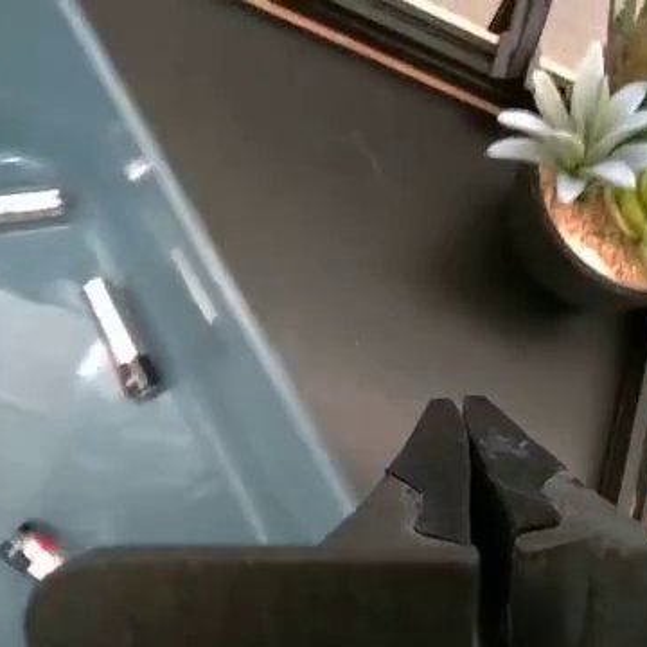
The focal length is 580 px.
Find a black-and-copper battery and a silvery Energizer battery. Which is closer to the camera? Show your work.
Black-and-copper battery: at (31, 549), depth ≈ 21.1 cm
Silvery Energizer battery: at (139, 378), depth ≈ 23.7 cm
Depths: 21.1 < 23.7
Closer: black-and-copper battery
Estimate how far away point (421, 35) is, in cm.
31.8
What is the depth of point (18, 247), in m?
0.249
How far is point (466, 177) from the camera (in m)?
0.317
